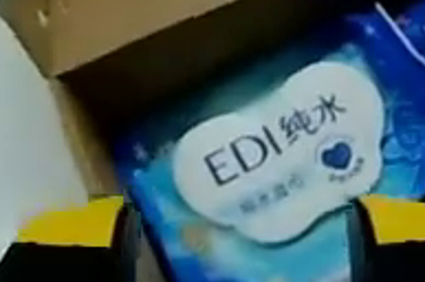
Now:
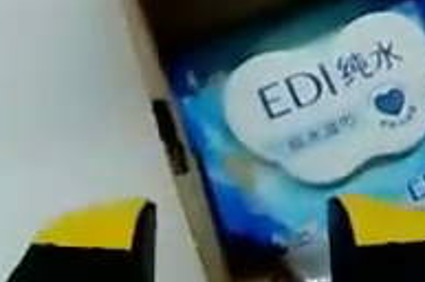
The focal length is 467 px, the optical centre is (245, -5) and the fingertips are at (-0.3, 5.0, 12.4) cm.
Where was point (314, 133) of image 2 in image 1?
[263, 196]
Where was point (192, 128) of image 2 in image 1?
[144, 203]
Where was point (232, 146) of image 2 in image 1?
[186, 214]
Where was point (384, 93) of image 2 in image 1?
[330, 148]
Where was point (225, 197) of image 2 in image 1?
[182, 267]
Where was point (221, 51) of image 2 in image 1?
[165, 123]
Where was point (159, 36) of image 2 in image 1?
[99, 116]
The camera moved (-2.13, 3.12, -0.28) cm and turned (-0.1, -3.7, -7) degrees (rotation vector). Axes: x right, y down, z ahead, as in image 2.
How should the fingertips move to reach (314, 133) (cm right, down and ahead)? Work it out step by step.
Match in image 1: (263, 196)
Lens distortion: too large to triangulate
Depth by eye: about 20.9 cm
Right of the camera: about 3.2 cm
Down from the camera: about 6.4 cm
From the fingertips = (right, down, depth) - fingertips = (3.2, 6.4, 20.9) - (-0.3, 5.0, 12.4) = (3.5, 1.4, 8.5) cm
Between the fingers? no
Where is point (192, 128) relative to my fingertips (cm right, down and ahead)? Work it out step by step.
Match in image 1: (144, 203)
Lens distortion: too large to triangulate
Depth by eye: about 20.6 cm
Right of the camera: about -2.4 cm
Down from the camera: about 6.1 cm
From the fingertips = (right, down, depth) - fingertips = (-2.4, 6.1, 20.6) - (-0.3, 5.0, 12.4) = (-2.1, 1.1, 8.2) cm
Between the fingers? no
